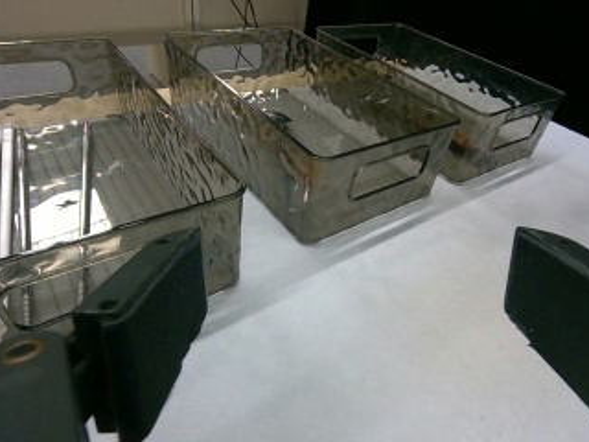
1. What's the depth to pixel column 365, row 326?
About 9.7 in from the camera.
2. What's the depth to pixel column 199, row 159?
About 10.3 in from the camera.
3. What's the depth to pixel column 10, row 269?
About 6.6 in from the camera.
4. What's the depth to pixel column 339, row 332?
About 9.5 in from the camera.
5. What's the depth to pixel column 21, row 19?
About 32.6 in from the camera.
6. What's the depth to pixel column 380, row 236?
About 12.4 in from the camera.
